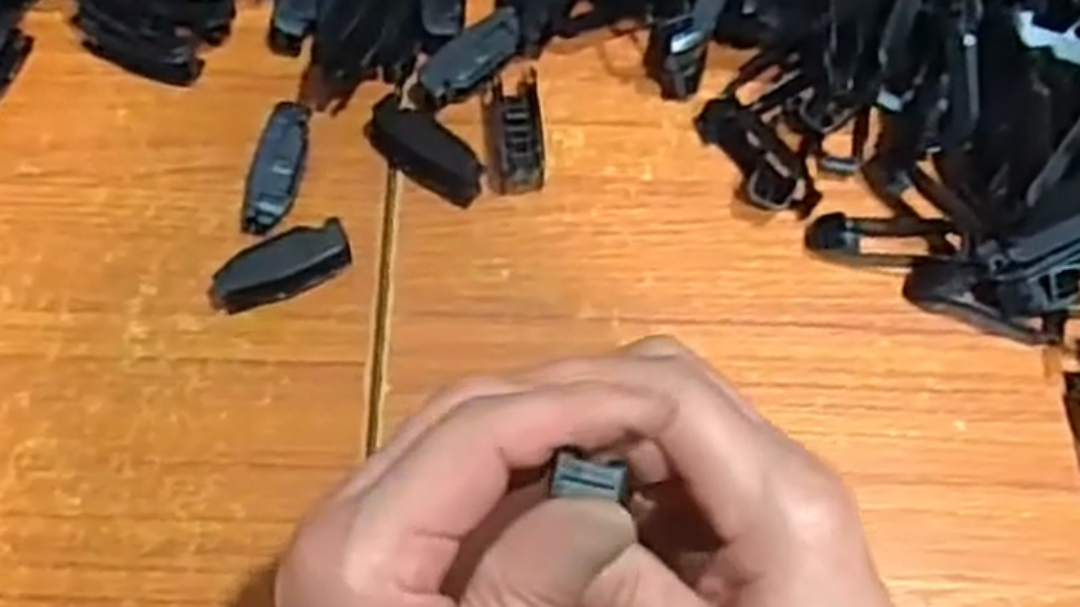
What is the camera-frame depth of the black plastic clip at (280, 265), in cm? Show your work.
Edges: (208, 293), (349, 242)
Physical span across the view ≈ 5.4 cm
Apparent span = √((349 - 208)² + (293 - 242)²) = 150 px
Focal length ≈ 1110 px
Depth = focal length × physical span / apparent span = 1110 × 5.4 / 150 = 40.0 cm
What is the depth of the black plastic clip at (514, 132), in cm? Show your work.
Edges: (501, 78), (512, 194)
Physical span across the view ≈ 4.4 cm
Apparent span = √((512 - 501)² + (194 - 78)²) = 117 px
Depth = focal length × physical span / apparent span = 1110 × 4.4 / 117 = 41.7 cm
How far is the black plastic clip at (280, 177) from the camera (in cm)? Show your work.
Edges: (295, 101), (258, 236)
Physical span across the view ≈ 5.2 cm
Apparent span = √((295 - 258)² + (236 - 101)²) = 140 px
Depth = focal length × physical span / apparent span = 1110 × 5.2 / 140 = 41.2 cm
